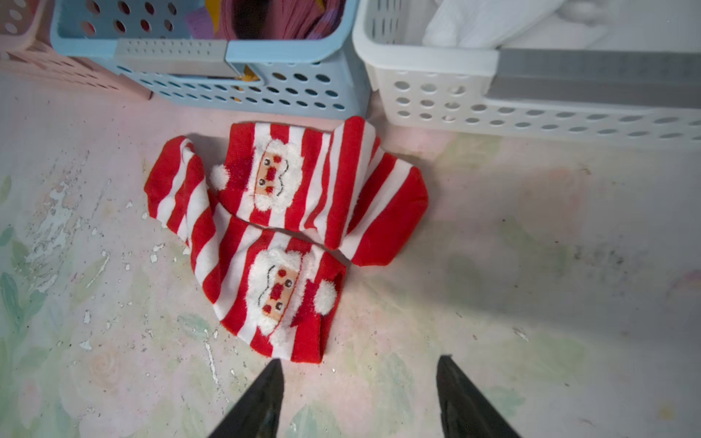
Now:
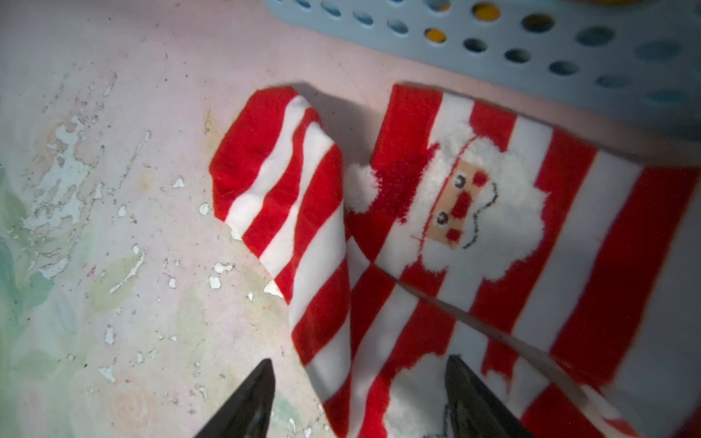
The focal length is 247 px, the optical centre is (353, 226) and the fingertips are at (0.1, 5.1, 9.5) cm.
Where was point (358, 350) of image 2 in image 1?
[229, 266]
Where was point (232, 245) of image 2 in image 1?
[162, 232]
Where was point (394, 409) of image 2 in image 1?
[250, 290]
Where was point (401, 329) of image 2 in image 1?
[251, 246]
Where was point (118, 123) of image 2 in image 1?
[90, 179]
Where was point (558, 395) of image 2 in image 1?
[329, 256]
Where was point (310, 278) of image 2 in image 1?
[197, 233]
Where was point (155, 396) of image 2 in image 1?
[119, 349]
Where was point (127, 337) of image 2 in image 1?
[99, 313]
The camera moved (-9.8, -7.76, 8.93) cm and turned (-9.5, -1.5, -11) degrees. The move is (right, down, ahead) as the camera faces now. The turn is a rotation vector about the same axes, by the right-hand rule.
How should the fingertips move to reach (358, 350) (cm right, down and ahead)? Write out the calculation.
Match in image 1: (229, 266)
Lens distortion: small
With the camera's turn undone = (229, 266) rotated by (9.5, 1.5, 11) degrees = (236, 201)
Parallax in y = 201 - 350 = -149 px
Pixels from centre = 201 - 226 = -25 px
Depth = (focal length · move down - pixels from centre · move ahead) / parallax = (247 · (-7.76) - (-25) · 8.93) / (-149) = (-1916.72 - (-223.25)) / (-149) = -1693.47 / (-149) = 11.4 cm
Right of the camera ≈ 0.2 cm
Down from the camera ≈ 5.3 cm
Offset = (right, down, depth) - fingertips = (0.2, 5.3, 11.4) - (0.1, 5.1, 9.5) = (0.1, 0.2, 1.9) cm
Between the fingers? no
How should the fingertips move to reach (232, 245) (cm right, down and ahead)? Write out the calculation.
Match in image 1: (162, 232)
Lens distortion: small
With the camera's turn undone = (162, 232) rotated by (9.5, 1.5, 11) degrees = (174, 155)
Parallax in y = 155 - 245 = -90 px
Pixels from centre = 155 - 226 = -71 px
Depth = (focal length · move down - pixels from centre · move ahead) / parallax = (247 · (-7.76) - (-71) · 8.93) / (-90) = (-1916.72 - (-634.03)) / (-90) = -1282.69 / (-90) = 14.3 cm
Right of the camera = (x - centre x) · depth / focal length = (232 - 353) · 14.3 / 247 = -7.0 cm
Down from the camera = (y - centre y) · depth / focal length = (245 - 226) · 14.3 / 247 = 1.1 cm
Offset = (right, down, depth) - fingertips = (-7.0, 1.1, 14.3) - (0.1, 5.1, 9.5) = (-7.1, -4.0, 4.8) cm
Between the fingers? no
